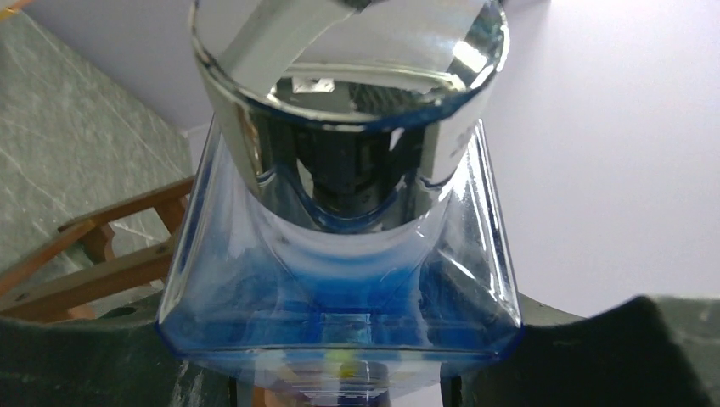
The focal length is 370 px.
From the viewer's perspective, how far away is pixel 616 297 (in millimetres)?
602

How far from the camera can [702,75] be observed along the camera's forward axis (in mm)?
706

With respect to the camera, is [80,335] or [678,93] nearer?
[80,335]

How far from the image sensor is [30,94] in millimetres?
470

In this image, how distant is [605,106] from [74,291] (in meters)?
0.86

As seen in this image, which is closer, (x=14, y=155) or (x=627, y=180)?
(x=14, y=155)

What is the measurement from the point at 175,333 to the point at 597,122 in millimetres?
826

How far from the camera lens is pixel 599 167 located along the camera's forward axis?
68.0 cm

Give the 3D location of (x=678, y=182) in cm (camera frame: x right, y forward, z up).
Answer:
(55.3, 64.5, 3.4)

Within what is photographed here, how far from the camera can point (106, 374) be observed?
0.05m

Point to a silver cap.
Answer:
(348, 85)

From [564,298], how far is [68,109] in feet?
2.69

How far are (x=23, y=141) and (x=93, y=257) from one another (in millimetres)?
160

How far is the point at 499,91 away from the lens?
0.77 metres

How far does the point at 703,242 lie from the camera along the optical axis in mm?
605

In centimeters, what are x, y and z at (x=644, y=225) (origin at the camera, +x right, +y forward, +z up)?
(48.2, 63.1, -4.0)

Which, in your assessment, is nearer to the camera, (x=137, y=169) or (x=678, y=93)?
(x=137, y=169)

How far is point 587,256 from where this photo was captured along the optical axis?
631mm
